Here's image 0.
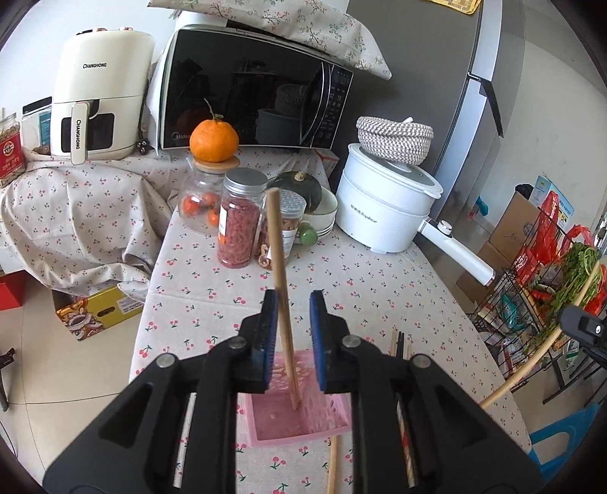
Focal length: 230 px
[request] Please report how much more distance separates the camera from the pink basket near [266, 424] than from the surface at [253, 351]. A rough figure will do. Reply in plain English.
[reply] From the viewpoint, the pink basket near [266, 424] is farther than the surface at [253, 351] by approximately 109 millimeters.
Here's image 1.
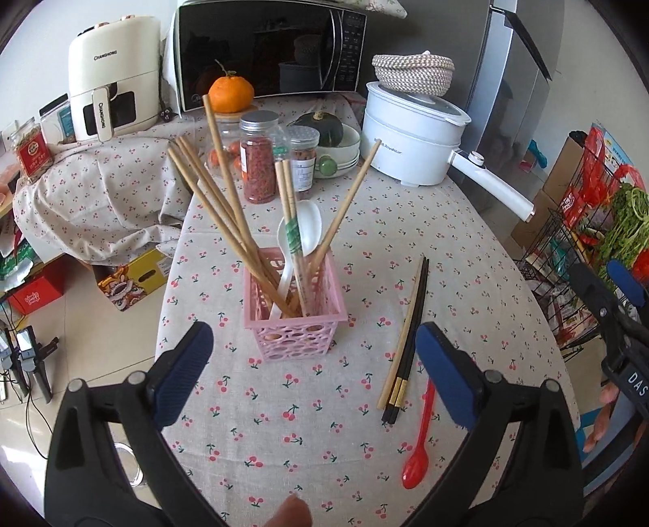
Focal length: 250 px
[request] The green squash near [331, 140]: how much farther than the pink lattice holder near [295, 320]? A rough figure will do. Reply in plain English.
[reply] Relative to the pink lattice holder near [295, 320], the green squash near [331, 140] is further back by 254 millimeters.
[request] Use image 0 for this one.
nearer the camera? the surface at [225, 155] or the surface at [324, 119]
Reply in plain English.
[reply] Of the surface at [225, 155] and the surface at [324, 119], the shallower in depth is the surface at [225, 155].
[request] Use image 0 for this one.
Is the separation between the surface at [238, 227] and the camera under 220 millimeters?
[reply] no
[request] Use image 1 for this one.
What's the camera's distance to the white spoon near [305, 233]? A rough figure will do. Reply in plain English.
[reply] The distance from the camera to the white spoon near [305, 233] is 206 millimeters.
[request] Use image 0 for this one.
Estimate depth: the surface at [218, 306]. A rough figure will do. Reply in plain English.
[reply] From the look of it, the surface at [218, 306] is 297 millimeters from the camera.
